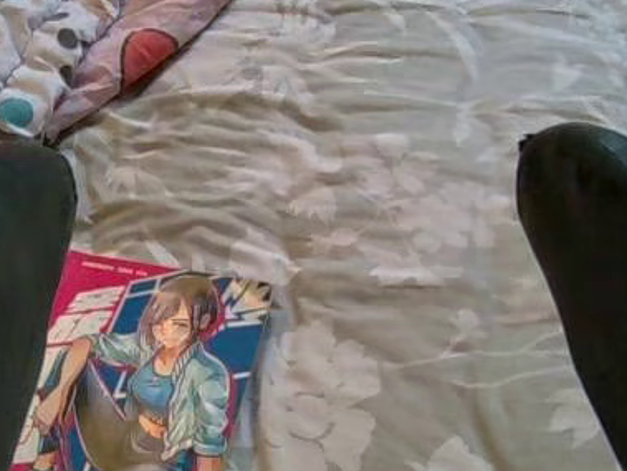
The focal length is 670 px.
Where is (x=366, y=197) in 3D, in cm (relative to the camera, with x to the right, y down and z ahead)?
(3.7, -2.7, 48.1)

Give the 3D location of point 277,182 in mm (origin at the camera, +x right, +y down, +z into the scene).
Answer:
(-28, -38, 487)

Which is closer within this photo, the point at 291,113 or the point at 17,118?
the point at 17,118

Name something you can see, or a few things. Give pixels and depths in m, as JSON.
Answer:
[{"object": "comic book", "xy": [124, 420], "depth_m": 0.359}]

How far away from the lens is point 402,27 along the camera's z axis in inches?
23.87

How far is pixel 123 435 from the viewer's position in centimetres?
35.3

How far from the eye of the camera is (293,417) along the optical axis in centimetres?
37.5

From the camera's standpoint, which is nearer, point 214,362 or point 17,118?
point 214,362

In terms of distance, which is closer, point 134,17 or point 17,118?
point 17,118

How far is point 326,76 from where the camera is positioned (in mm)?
561

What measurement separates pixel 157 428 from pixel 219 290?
9.5 centimetres

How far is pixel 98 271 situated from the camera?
422 mm

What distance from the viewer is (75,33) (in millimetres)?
514

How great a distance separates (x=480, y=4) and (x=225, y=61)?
24.9cm

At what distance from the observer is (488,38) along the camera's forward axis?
1.973ft

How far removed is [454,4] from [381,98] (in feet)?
0.50

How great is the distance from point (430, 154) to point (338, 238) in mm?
110

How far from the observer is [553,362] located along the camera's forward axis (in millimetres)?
404
